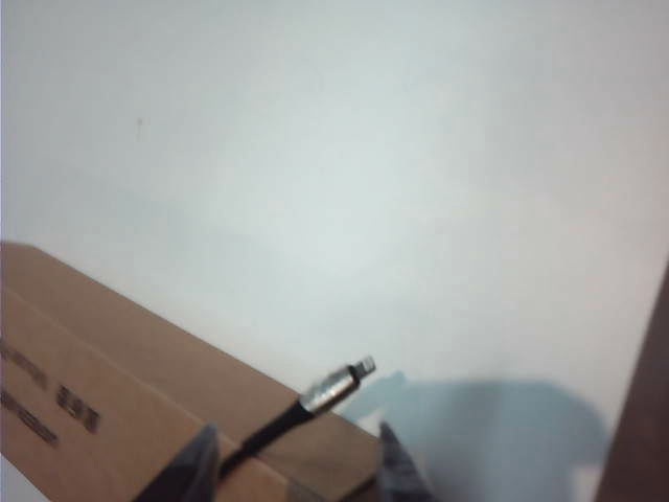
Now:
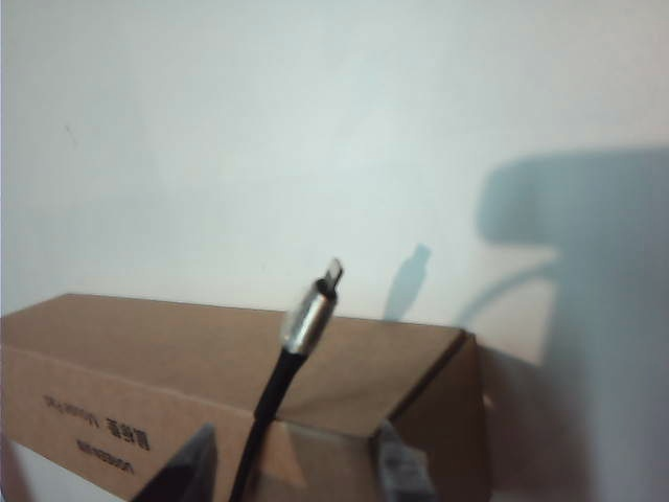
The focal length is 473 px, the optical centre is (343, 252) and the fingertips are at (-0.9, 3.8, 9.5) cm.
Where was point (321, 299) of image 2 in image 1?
[350, 380]
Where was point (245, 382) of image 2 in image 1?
[225, 413]
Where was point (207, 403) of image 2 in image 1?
[190, 416]
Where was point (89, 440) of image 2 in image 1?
[20, 397]
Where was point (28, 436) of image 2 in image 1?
out of view
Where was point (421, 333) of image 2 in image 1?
[371, 442]
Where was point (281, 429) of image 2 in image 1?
[257, 466]
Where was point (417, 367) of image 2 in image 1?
[368, 467]
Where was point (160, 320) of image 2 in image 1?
[138, 321]
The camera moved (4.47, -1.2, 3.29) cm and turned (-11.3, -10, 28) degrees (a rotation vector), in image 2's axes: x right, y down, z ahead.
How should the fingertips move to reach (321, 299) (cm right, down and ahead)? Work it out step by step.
In image 1: (350, 380)
Lens distortion: small
Without the rotation = (350, 380) rotated by (11.3, 10, -28) degrees = (466, 251)
Parallax in x = 466 − 321 = 145 px
Pixels from centre = 466 − 343 = 123 px
Depth = (focal length × move right − pixels from centre × move ahead) / parallax = (473 × 4.47 − 123 × 3.29) / 145 = (2114.31 − 404.67) / 145 = 1709.64 / 145 = 11.8 cm
Right of the camera = (x − centre x) × depth / focal length = (321 − 343) × 11.8 / 473 = -0.5 cm
Down from the camera = (y − centre y) × depth / focal length = (299 − 252) × 11.8 / 473 = 1.2 cm
Offset = (right, down, depth) − fingertips = (-0.5, 1.2, 11.8) − (-0.9, 3.8, 9.5) = (0.4, -2.6, 2.3) cm
If I closed now, would that point be between the fingertips? no
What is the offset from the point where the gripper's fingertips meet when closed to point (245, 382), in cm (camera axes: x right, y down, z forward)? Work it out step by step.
In image 1: (225, 413)
Lens distortion: small
Without the rotation = (225, 413) rotated by (11.3, 10, -28) degrees = (372, 330)
Parallax in x = 372 − 245 = 127 px
Pixels from centre = 372 − 343 = 29 px
Depth = (focal length × move right − pixels from centre × move ahead) / parallax = (473 × 4.47 − 29 × 3.29) / 127 = (2114.31 − 95.41) / 127 = 2018.9 / 127 = 15.9 cm
Right of the camera = (x − centre x) × depth / focal length = (245 − 343) × 15.9 / 473 = -3.3 cm
Down from the camera = (y − centre y) × depth / focal length = (382 − 252) × 15.9 / 473 = 4.4 cm
Offset = (right, down, depth) − fingertips = (-3.3, 4.4, 15.9) − (-0.9, 3.8, 9.5) = (-2.4, 0.6, 6.4) cm
If I closed now, would that point be between the fingertips? no
